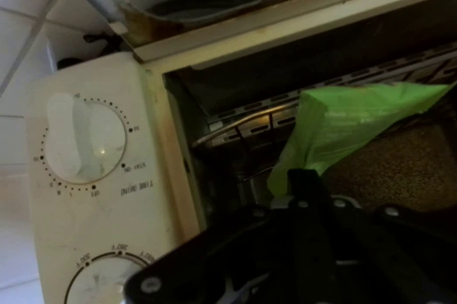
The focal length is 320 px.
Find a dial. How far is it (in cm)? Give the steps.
Location: (85, 142)
Edge pixels: (83, 183), (87, 101)
Size in the image = √((87 − 83)² + (183 − 101)²) = 82 px
Physical size ≈ 3.8 cm
Distance = focal length × physical size ÷ size in the image = 320 × 3.8 ÷ 82 = 14.8 cm
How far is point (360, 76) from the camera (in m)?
0.241
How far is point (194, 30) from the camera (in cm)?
14.7
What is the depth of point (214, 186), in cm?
20.4
